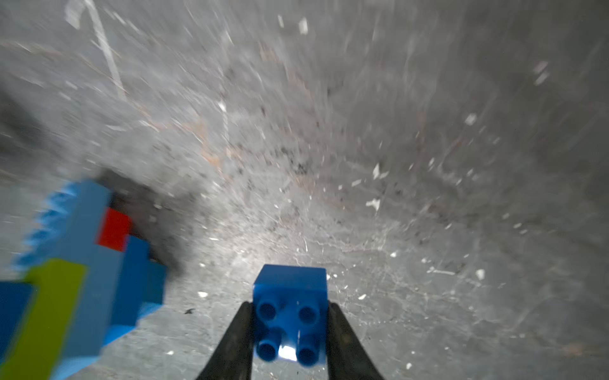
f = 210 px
Measured from the camera, what are the coordinates of the lime green strip along x right, y down, z forward? Please use centimetres. -> (-13.4, 4.6, 12.1)
